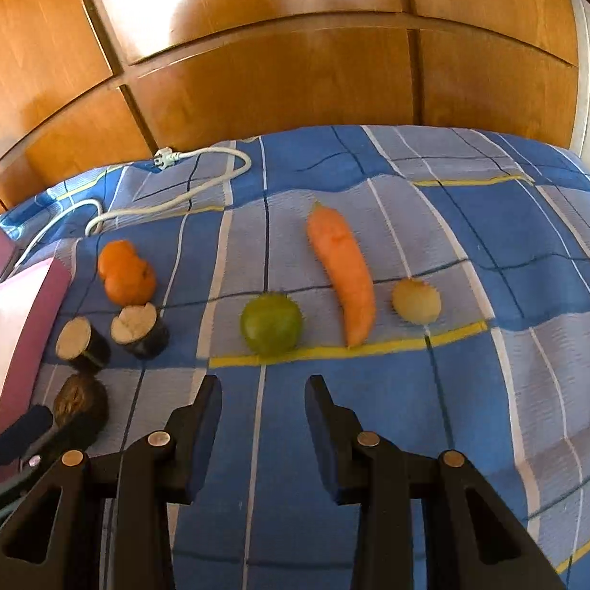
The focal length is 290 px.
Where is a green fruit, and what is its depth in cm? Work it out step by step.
Pixel: (270, 321)
Edges: (244, 338), (299, 310)
Size in pixels = sqrt((299 - 244)^2 + (338 - 310)^2) = 62 px
True size ≈ 3.2 cm
Distance = focal length * true size / size in pixels = 290 * 3.2 / 62 = 15.0 cm
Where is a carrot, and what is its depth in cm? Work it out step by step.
Pixel: (331, 237)
Edges: (328, 277), (366, 263)
Size in pixels = sqrt((366 - 328)^2 + (277 - 263)^2) = 40 px
True size ≈ 2.4 cm
Distance = focal length * true size / size in pixels = 290 * 2.4 / 40 = 17.4 cm
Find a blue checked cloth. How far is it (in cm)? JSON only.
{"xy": [514, 323], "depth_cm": 12.9}
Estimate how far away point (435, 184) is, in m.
0.219
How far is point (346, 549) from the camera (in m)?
0.088
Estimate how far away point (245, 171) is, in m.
0.284
